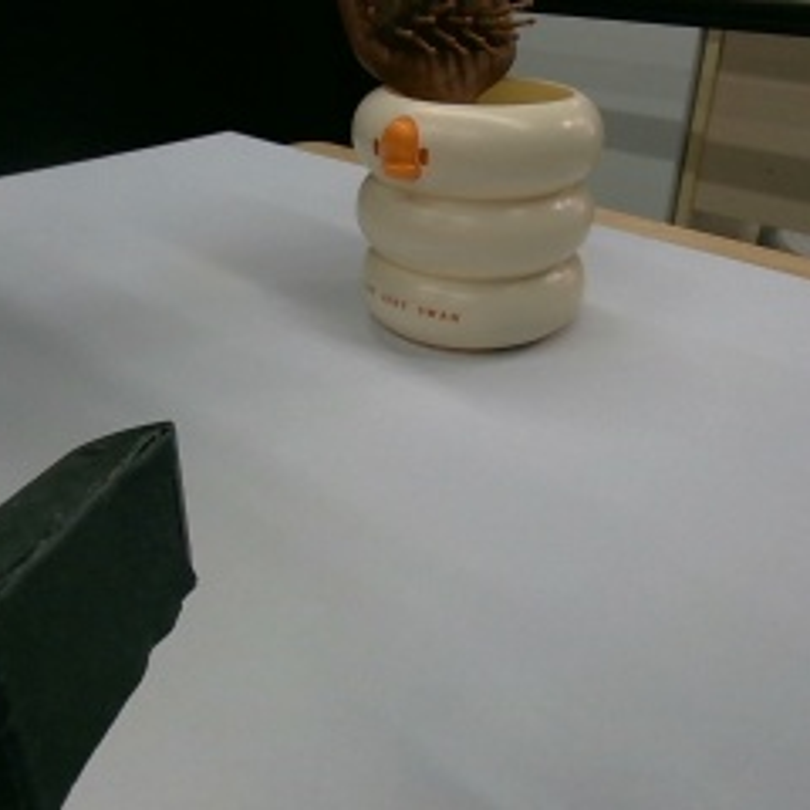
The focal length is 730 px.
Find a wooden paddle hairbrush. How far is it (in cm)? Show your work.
Location: (433, 45)
Edges: (356, 50), (514, 50)
Apparent span = 514 - 356 = 158 px
Real span ≈ 6.8 cm
Distance from the camera = focal length · real span / apparent span = 730 · 6.8 / 158 = 31.4 cm
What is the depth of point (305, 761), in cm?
15.8
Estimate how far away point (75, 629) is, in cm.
7.2
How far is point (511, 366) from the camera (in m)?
0.308
